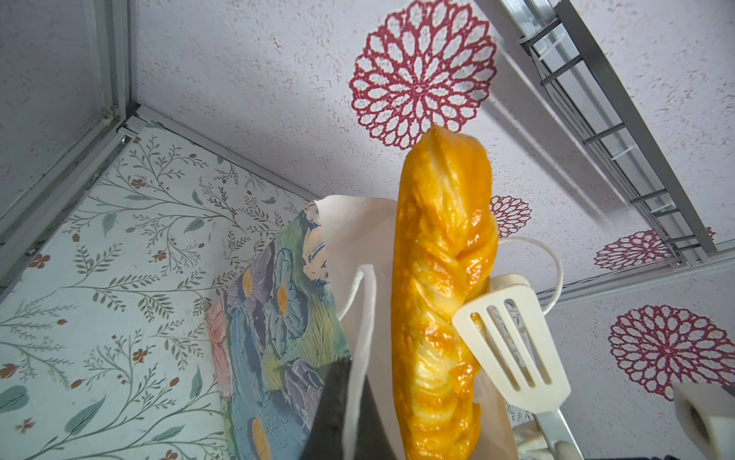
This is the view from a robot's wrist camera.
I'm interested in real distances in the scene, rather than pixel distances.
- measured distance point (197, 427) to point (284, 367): 21.5 centimeters.
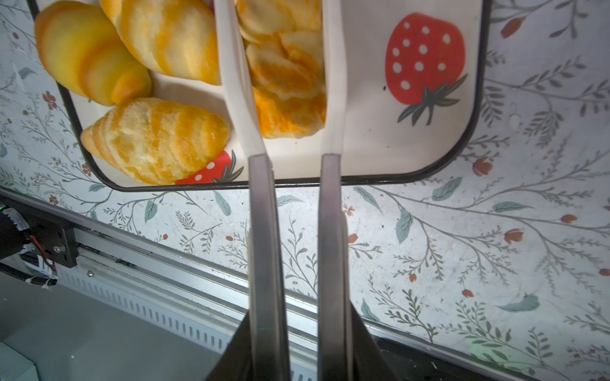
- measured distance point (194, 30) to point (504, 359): 35.0 centimeters.
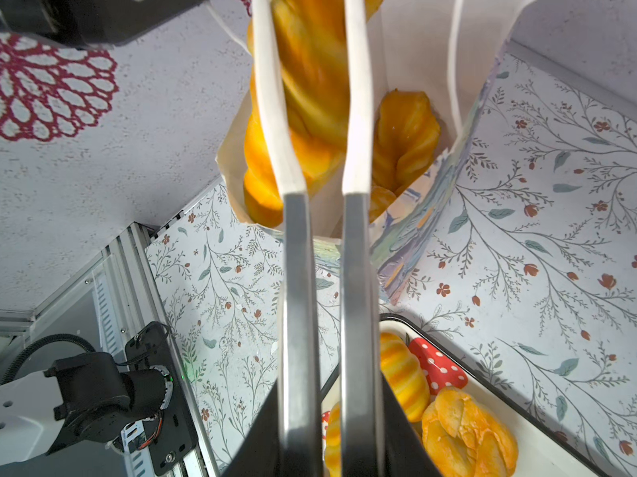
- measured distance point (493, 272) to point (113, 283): 65.7 centimeters.
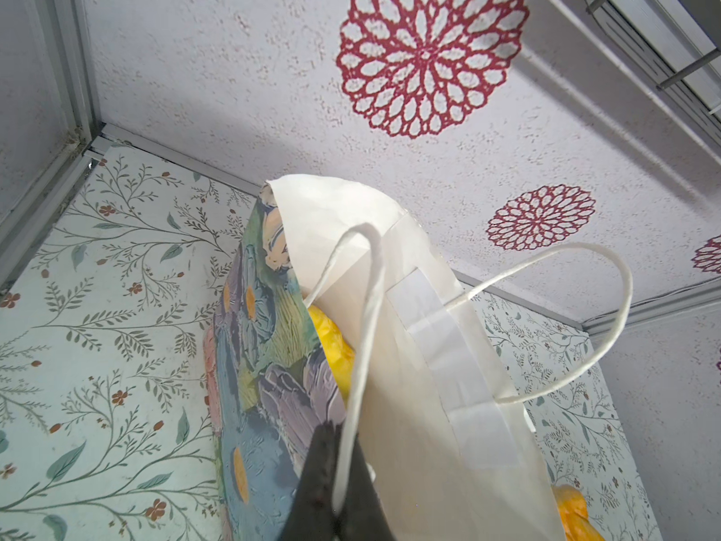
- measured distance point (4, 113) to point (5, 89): 2.5 centimeters.
